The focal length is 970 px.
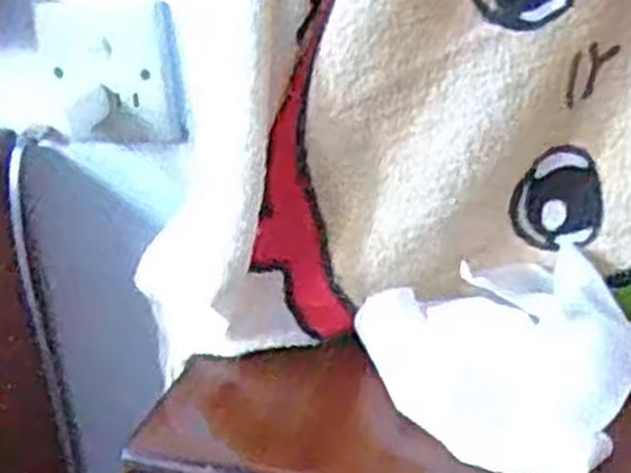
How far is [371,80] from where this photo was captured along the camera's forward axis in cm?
43.9

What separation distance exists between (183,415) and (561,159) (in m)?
0.24

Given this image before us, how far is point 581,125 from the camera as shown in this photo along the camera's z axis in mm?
463

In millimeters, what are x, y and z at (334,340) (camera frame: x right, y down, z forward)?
(10, 54, 498)

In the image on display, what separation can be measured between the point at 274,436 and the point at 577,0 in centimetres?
25.9

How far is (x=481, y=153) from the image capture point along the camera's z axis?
17.65 inches

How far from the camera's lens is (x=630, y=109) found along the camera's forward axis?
0.45 m

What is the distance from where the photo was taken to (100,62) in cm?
59.3

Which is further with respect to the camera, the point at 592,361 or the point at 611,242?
the point at 611,242

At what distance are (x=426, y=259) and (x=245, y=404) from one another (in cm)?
12.6

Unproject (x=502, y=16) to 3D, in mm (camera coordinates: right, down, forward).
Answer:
(82, -97, 426)

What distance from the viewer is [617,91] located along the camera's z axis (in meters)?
0.45

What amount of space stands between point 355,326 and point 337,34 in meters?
0.15

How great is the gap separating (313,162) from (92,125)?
16.9 cm

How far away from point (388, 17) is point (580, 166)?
4.91 inches

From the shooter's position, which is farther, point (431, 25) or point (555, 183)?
point (555, 183)

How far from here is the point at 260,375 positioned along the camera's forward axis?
512mm

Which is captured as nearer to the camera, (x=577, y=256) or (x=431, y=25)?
(x=431, y=25)

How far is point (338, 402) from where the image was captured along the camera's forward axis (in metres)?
0.49

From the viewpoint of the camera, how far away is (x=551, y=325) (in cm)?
45.0

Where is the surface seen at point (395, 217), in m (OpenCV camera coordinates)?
(0.038, -0.009, 0.465)
